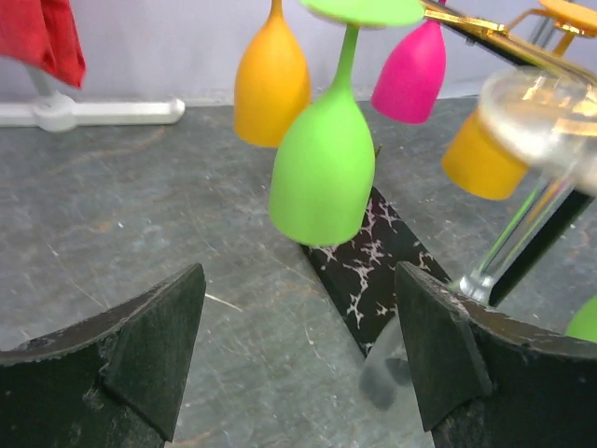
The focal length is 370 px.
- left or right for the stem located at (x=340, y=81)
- Right.
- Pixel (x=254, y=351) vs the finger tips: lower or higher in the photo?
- Lower.
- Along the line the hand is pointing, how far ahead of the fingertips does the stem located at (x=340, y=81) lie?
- 13.8 centimeters.
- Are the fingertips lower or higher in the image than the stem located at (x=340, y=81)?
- Lower.
